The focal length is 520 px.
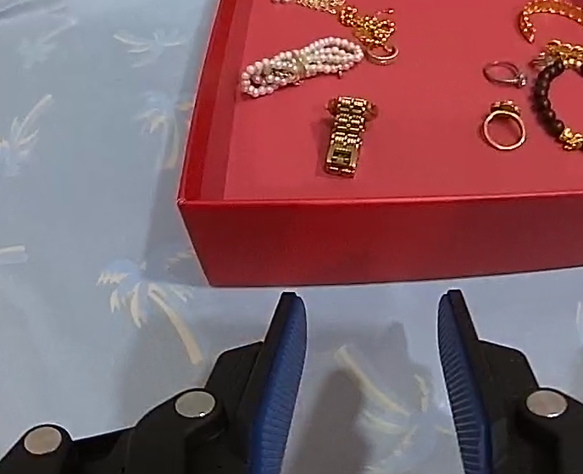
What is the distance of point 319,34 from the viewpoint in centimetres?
27.9

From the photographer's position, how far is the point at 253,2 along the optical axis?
30.2 centimetres

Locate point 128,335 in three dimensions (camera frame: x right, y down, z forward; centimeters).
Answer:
(-5.9, 3.6, 18.0)

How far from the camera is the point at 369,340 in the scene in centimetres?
17.5

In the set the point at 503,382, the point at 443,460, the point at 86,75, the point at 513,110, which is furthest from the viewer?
the point at 86,75

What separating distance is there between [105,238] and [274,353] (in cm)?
13.5

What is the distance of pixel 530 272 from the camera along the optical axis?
18.4cm

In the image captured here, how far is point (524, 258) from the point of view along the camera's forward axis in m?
0.175

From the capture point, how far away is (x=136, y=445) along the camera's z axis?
71 mm

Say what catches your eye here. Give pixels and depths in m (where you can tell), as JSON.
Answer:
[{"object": "pearl bracelet", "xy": [298, 67]}, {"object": "silver ring", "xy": [504, 74]}, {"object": "gold watch", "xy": [346, 145], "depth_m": 0.214}, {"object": "red open box", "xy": [479, 232], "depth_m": 0.161}, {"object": "gold chain", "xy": [344, 9]}, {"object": "dark bead bracelet", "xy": [582, 106]}]

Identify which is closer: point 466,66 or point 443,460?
point 443,460

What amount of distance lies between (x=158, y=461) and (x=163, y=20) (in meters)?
0.292

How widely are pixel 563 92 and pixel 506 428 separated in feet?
0.745

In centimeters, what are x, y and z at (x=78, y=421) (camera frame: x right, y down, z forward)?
(-7.4, 6.4, 16.1)

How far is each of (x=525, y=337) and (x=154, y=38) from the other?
0.256 m

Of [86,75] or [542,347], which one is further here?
[86,75]

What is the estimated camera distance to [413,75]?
0.835 ft

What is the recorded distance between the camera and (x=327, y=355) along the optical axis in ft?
0.567
